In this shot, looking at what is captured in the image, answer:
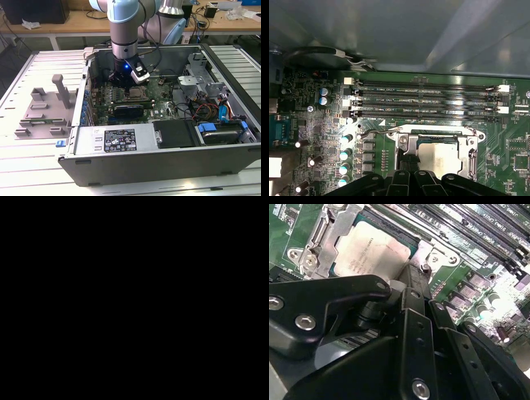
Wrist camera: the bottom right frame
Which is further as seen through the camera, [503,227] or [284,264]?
[284,264]

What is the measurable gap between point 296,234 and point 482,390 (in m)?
0.142

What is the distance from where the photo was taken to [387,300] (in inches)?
4.57

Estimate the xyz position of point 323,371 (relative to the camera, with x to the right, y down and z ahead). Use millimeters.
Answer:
(-22, 20, 66)

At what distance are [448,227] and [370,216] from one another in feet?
0.162

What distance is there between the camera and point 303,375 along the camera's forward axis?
0.070 m

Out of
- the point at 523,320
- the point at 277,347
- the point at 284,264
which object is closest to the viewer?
the point at 277,347

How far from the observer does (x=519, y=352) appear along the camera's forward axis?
0.613 ft

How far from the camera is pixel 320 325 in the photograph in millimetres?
75

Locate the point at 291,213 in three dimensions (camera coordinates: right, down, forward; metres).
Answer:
(-0.070, -0.056, 0.141)

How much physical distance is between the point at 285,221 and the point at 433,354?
12.8 cm

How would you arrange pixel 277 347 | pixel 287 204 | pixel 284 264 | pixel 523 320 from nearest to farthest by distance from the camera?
pixel 277 347
pixel 287 204
pixel 284 264
pixel 523 320

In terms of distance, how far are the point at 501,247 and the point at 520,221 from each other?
19 millimetres

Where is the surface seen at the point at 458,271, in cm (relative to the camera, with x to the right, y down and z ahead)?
(4.2, -2.2, 16.1)

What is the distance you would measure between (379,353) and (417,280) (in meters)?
0.075

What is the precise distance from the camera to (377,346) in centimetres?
8.5

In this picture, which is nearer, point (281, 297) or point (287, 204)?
point (281, 297)

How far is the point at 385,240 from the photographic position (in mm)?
141

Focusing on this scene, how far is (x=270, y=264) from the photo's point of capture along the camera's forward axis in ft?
0.532

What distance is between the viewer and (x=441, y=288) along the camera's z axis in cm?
16.9

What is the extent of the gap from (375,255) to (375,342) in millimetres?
76

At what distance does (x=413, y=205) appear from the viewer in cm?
13.5
